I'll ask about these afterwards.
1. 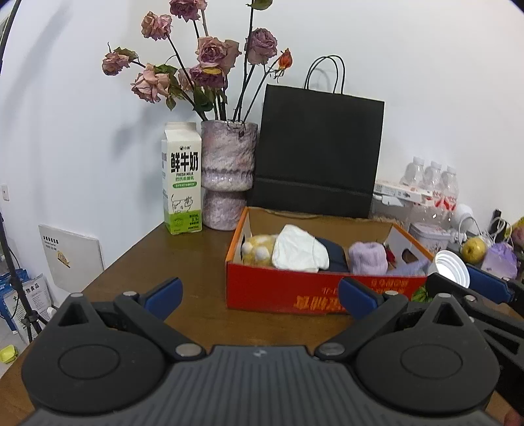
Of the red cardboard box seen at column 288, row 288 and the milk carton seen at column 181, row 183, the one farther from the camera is the milk carton.
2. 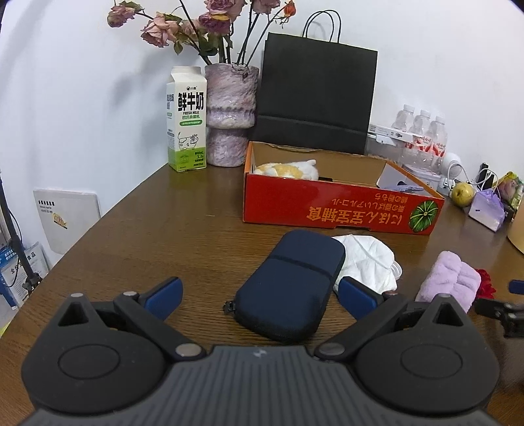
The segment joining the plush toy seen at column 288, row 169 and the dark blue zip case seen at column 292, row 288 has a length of 0.193 metres.
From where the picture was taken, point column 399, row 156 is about 0.534 metres away.
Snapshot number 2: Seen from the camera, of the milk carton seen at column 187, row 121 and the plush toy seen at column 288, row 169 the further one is the milk carton.
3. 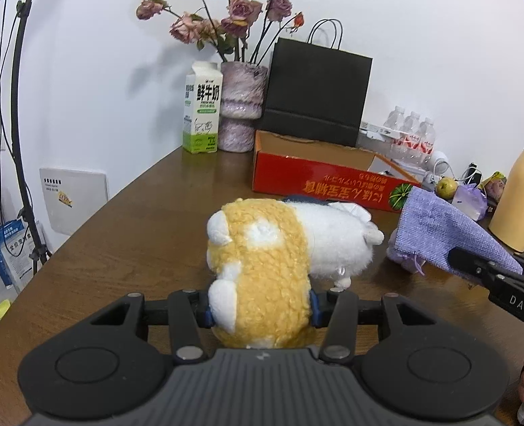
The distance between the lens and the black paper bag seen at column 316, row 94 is 0.584 metres.
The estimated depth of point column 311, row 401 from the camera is 0.041 metres.
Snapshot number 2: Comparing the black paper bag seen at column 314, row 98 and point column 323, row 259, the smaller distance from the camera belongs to point column 323, row 259.
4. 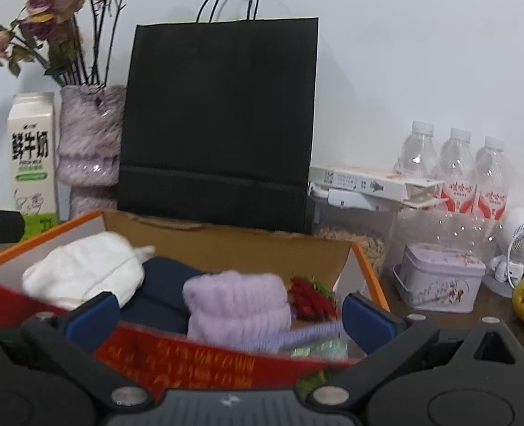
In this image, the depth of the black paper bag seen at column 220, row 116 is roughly 0.405 metres.
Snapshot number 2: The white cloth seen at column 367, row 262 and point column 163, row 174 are 0.441 metres apart.
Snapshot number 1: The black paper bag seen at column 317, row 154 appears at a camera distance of 0.481 metres.
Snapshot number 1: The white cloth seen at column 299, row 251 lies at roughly 0.327 metres from the camera.
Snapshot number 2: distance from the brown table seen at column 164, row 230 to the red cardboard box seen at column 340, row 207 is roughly 0.243 metres
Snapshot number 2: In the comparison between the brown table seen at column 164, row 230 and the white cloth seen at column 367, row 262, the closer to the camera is the white cloth.
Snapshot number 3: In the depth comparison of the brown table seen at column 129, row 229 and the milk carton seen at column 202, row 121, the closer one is the brown table.
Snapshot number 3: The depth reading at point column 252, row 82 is 0.570 metres.
